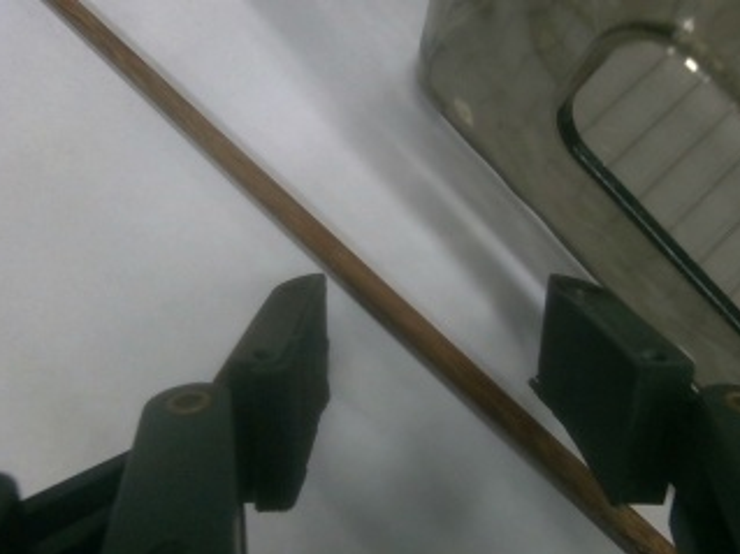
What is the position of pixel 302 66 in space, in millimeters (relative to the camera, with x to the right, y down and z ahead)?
(-16, -50, 120)

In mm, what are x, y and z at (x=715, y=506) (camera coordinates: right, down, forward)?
(41, 27, 57)

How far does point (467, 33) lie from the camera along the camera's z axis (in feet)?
0.290

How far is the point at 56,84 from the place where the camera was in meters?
0.117

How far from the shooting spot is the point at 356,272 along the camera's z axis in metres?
0.114

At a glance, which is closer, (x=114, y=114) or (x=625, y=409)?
(x=625, y=409)

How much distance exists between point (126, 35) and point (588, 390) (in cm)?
12.4

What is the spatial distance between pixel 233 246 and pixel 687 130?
112mm

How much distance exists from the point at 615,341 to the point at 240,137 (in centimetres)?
9.0

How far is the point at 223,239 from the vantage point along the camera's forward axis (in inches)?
4.51

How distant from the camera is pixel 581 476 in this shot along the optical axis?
0.110 m

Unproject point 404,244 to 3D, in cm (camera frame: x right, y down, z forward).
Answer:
(0.8, -0.7, 11.6)

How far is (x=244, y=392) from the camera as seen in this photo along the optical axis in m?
0.063

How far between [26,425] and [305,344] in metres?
0.076

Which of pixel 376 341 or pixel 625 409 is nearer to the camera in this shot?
pixel 625 409

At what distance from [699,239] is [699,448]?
7.5cm

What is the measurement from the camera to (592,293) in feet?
0.273

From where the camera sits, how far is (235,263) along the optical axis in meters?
0.114

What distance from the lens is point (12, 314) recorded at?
0.366ft

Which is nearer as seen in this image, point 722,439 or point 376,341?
point 722,439

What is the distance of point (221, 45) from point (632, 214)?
0.097 meters
